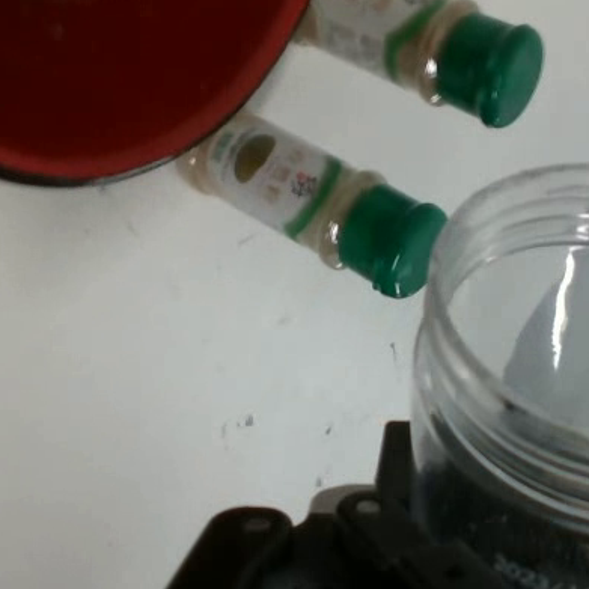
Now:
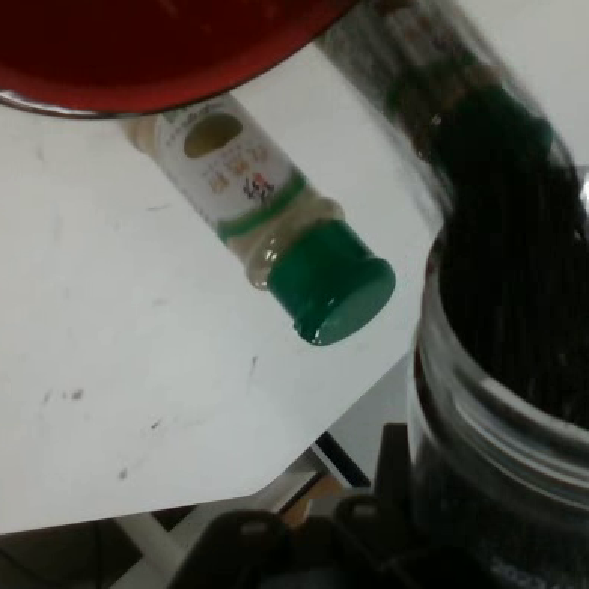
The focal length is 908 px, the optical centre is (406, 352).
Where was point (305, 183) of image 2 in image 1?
[340, 164]
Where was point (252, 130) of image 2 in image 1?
[284, 139]
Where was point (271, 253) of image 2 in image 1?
[335, 235]
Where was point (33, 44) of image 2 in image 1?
[70, 136]
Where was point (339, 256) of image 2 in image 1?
[388, 214]
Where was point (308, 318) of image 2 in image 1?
[382, 277]
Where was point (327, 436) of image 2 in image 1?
hidden
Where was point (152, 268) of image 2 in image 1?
[264, 292]
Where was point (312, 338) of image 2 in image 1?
[394, 293]
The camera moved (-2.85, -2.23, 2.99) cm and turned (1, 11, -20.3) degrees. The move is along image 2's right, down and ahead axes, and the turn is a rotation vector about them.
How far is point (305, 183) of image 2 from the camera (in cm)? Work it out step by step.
Same point in image 1: (340, 164)
Lens distortion: small
With the camera's turn undone = (340, 164) rotated by (-1, -11, 20.3) degrees = (234, 133)
Shift in x = 234 − 305 = -71 px
Pixels from centre = 234 − 406 = -172 px
Depth = (focal length × move right − pixels from centre × move ahead) / shift = (908 × (-2.85) − (-172) × 2.99) / (-71) = (-2587.8 − (-514.28)) / (-71) = -2073.52 / (-71) = 29.2 cm
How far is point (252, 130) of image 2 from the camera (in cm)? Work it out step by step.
Same point in image 1: (284, 139)
Lens distortion: small
With the camera's turn undone = (284, 139) rotated by (-1, -11, 20.3) degrees = (188, 87)
Shift in x = 188 − 252 = -64 px
Pixels from centre = 188 − 406 = -218 px
Depth = (focal length × move right − pixels from centre × move ahead) / shift = (908 × (-2.85) − (-218) × 2.99) / (-64) = (-2587.8 − (-651.82)) / (-64) = -1935.98 / (-64) = 30.2 cm
